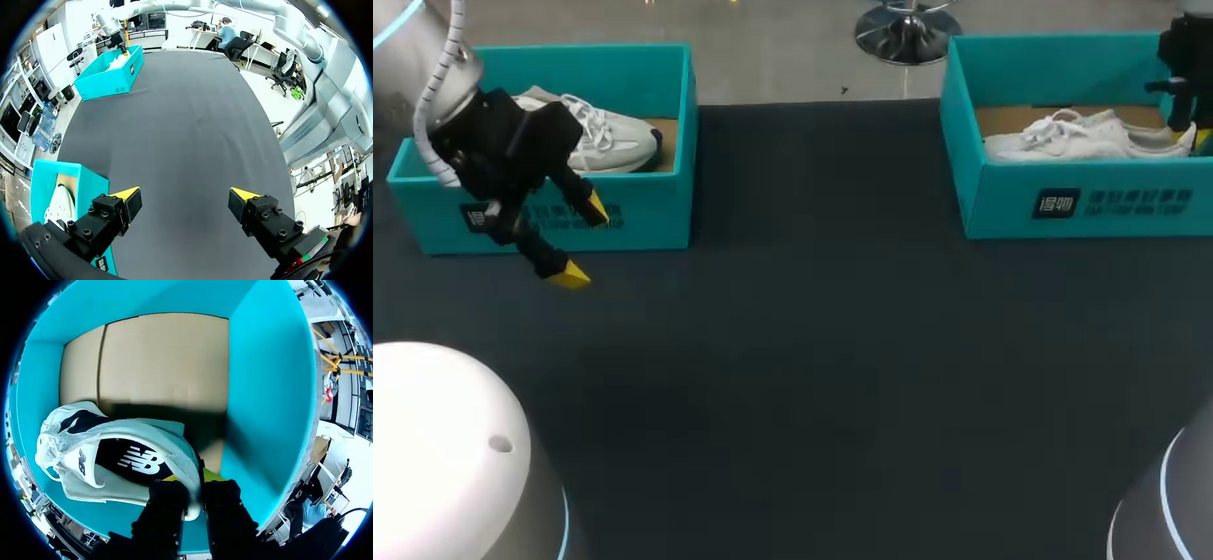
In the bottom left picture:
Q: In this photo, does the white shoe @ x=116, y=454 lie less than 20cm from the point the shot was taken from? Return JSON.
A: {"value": true}
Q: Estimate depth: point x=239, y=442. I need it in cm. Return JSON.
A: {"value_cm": 13.9}
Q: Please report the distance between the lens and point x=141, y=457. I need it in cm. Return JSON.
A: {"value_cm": 12.0}
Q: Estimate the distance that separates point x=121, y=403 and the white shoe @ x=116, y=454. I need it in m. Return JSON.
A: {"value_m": 0.082}
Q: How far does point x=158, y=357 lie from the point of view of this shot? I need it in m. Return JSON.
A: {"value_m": 0.147}
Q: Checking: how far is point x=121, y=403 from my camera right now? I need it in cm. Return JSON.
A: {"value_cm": 15.9}
